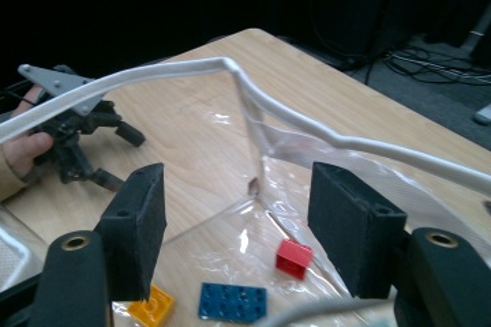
Where along the depth axis is the blue plate, counting from the camera in cm?

27.6

Range to the red brick in cm?

28.0

What's the as-the-crow-flies distance from the red brick seen at (293, 258) to the blue plate seen at (232, 301) in cm?

7.1

Can I get the width of the red brick in cm?

3.0

